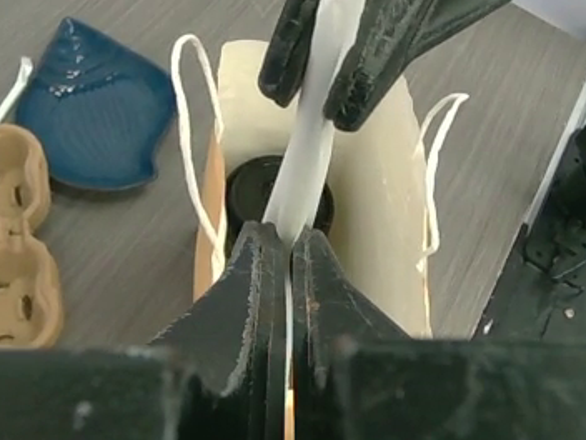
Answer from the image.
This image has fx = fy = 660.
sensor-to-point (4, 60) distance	68.1 cm
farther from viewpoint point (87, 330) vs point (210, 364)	point (87, 330)
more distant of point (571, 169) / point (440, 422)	point (571, 169)
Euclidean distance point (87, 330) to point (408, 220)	31.8 cm
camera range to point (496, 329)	64.2 cm
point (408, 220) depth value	40.4 cm
